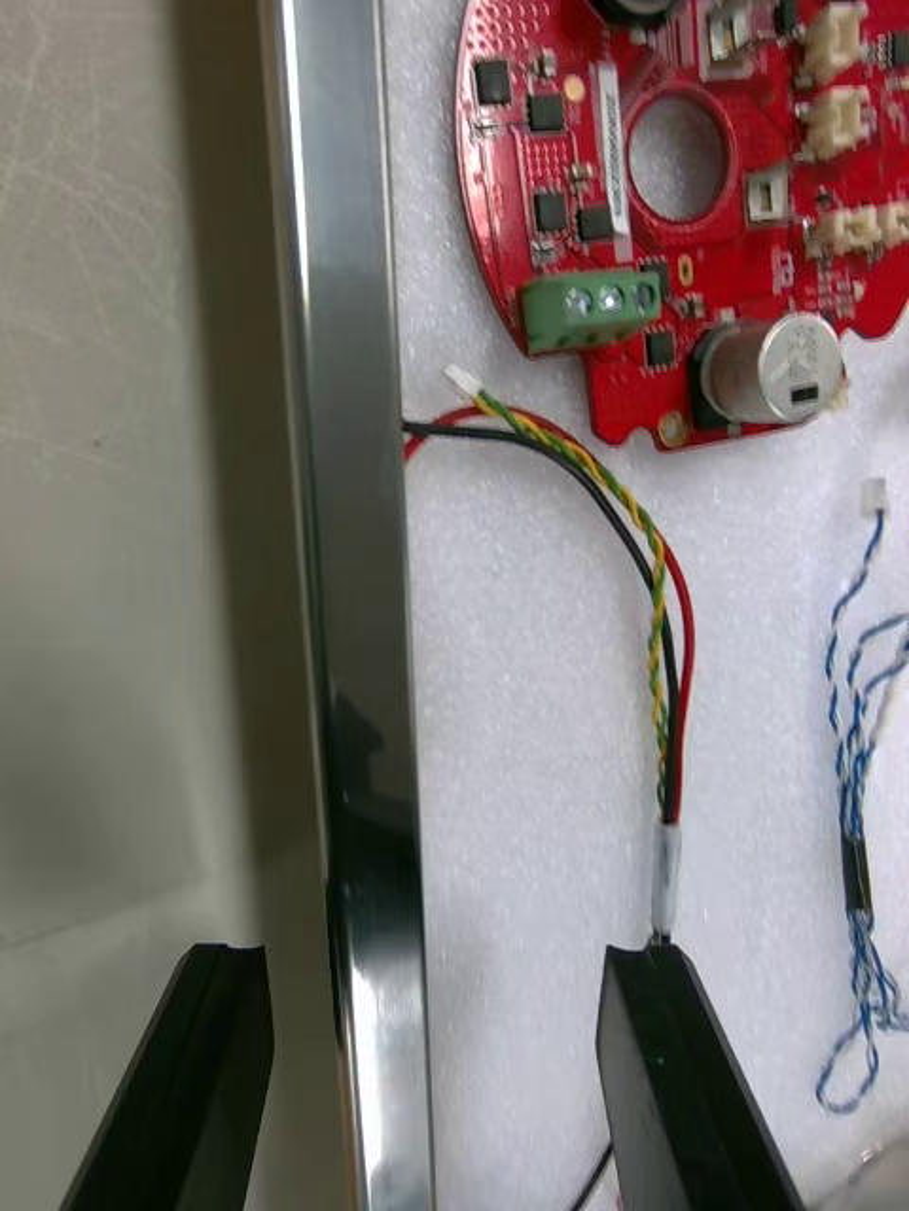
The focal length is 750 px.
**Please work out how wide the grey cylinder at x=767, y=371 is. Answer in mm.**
16

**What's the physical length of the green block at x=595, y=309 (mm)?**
20

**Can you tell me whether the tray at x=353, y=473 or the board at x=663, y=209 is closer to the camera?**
tray

